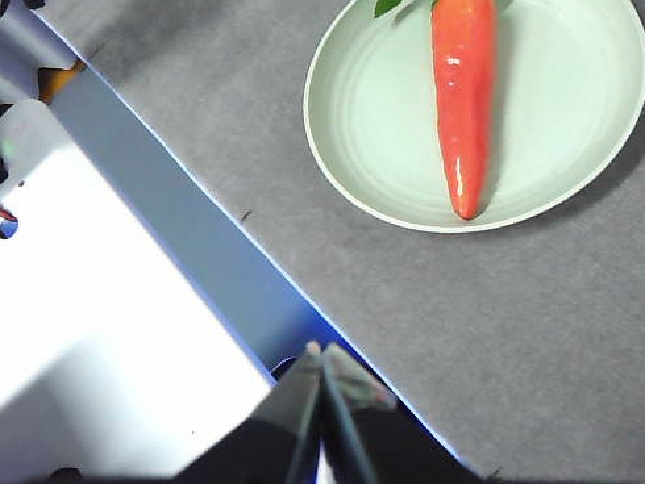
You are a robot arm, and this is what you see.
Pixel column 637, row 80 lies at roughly 32.1 centimetres from the camera.
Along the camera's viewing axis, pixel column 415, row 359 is 33.0 centimetres out.
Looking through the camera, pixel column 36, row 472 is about 38.4 centimetres away.
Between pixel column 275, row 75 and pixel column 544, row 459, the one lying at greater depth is pixel column 275, row 75.
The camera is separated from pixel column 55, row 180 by 46.5 centimetres.
